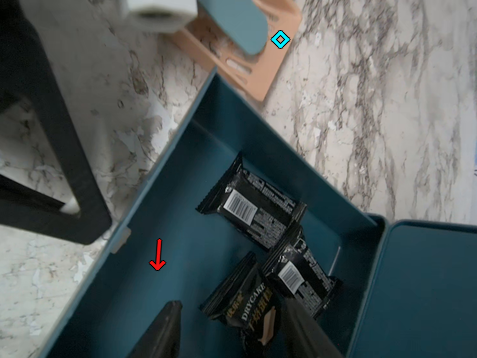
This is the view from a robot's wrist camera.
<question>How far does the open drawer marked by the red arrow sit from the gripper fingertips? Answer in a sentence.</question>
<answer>It's 7.8 cm.</answer>
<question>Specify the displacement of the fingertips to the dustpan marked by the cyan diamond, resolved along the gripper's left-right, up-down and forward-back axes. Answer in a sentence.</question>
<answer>Shift 4.2 cm right, 11.3 cm up and 14.9 cm forward.</answer>
